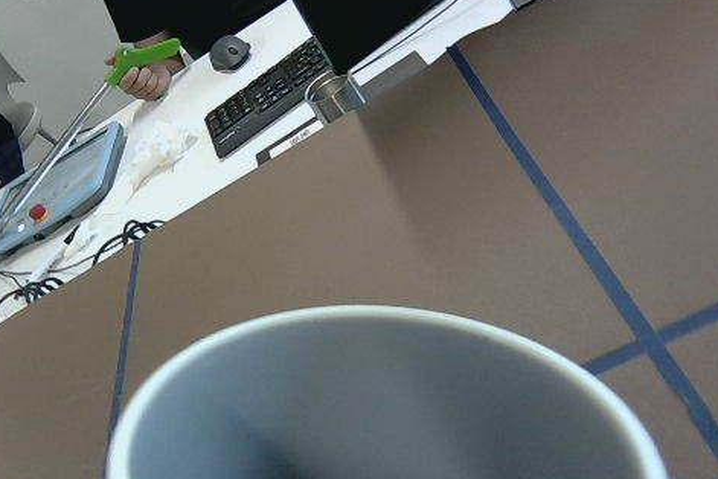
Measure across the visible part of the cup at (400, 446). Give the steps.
Actual size ≈ 9.1 cm
Endpoints: (110, 446), (654, 446)
Size in pixels = 654 - 110 = 544 px
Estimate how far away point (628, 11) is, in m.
0.599
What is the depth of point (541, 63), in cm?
61.5
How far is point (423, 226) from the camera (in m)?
0.558
